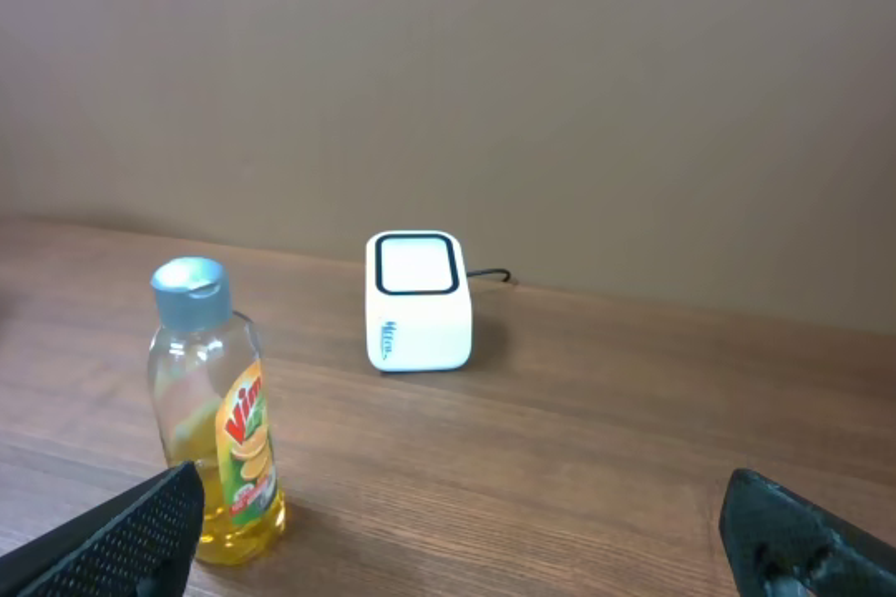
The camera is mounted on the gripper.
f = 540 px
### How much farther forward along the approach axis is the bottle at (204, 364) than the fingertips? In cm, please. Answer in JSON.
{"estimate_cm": 13.6}

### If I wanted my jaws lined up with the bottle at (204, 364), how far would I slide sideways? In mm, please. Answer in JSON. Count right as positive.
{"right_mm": -118}

